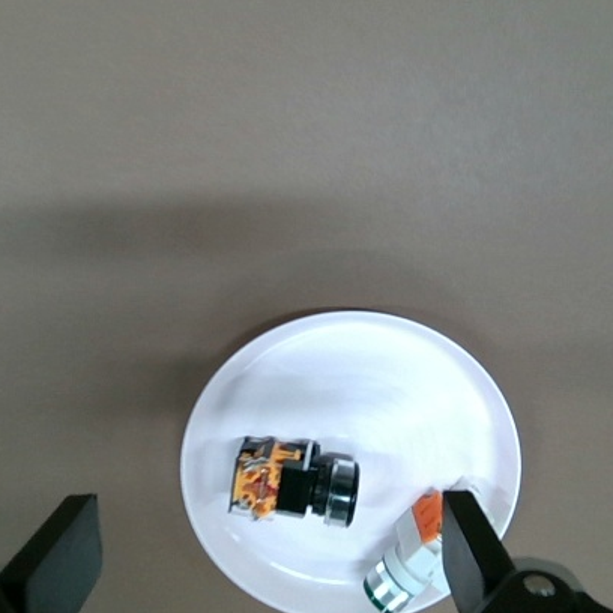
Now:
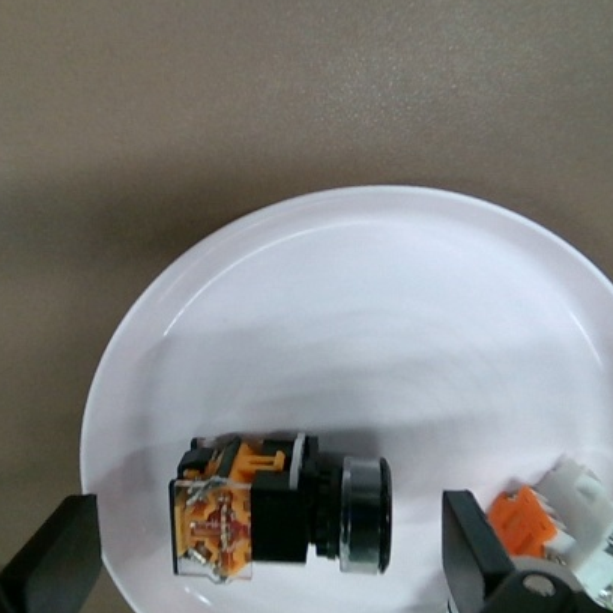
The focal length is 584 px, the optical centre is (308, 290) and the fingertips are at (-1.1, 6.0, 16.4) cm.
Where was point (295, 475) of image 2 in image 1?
[307, 463]
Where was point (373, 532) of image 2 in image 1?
[345, 502]
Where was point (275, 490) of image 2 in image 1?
[296, 469]
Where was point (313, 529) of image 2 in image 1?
[312, 496]
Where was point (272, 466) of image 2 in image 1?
[293, 457]
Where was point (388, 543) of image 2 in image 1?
[352, 511]
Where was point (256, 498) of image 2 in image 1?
[284, 472]
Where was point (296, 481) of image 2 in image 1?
[307, 466]
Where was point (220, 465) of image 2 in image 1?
[263, 452]
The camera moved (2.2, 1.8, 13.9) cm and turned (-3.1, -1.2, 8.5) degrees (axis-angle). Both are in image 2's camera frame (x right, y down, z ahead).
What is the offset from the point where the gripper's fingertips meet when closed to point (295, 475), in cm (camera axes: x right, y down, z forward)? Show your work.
Same point in image 1: (307, 463)
Lens distortion: small
Corrected for the turn = (307, 463) rotated by (3.1, 1.2, -8.5) degrees = (342, 427)
Disparity in y = 427 - 475 = -48 px
Pixels from centre = 427 - 290 = 137 px
Depth = (focal length * move down - pixels from centre * move ahead) / disparity = (584 * 1.8 - 137 * 13.9) / (-48) = (1051.2 - 1904.3) / (-48) = -853.1 / (-48) = 17.8 cm
Right of the camera = (x - centre x) * depth / focal length = (295 - 308) * 17.8 / 584 = -0.4 cm
Down from the camera = (y - centre y) * depth / focal length = (475 - 290) * 17.8 / 584 = 5.6 cm
From the fingertips = (right, down, depth) - fingertips = (-0.4, 5.6, 17.8) - (-1.1, 6.0, 16.4) = (0.7, -0.4, 1.4) cm
If I closed now, would that point be between the fingertips? maybe
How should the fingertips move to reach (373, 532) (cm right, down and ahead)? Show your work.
Same point in image 1: (345, 502)
Lens distortion: small
Corrected for the turn = (345, 502) rotated by (3.1, 1.2, -8.5) degrees = (385, 459)
Disparity in y = 459 - 532 = -73 px
Pixels from centre = 459 - 290 = 169 px
Depth = (focal length * move down - pixels from centre * move ahead) / disparity = (584 * 1.8 - 169 * 13.9) / (-73) = (1051.2 - 2349.1) / (-73) = -1297.9 / (-73) = 17.8 cm
Right of the camera = (x - centre x) * depth / focal length = (373 - 308) * 17.8 / 584 = 2.0 cm
Down from the camera = (y - centre y) * depth / focal length = (532 - 290) * 17.8 / 584 = 7.4 cm
From the fingertips = (right, down, depth) - fingertips = (2.0, 7.4, 17.8) - (-1.1, 6.0, 16.4) = (3.1, 1.4, 1.4) cm
If I closed now, would that point be between the fingertips? maybe
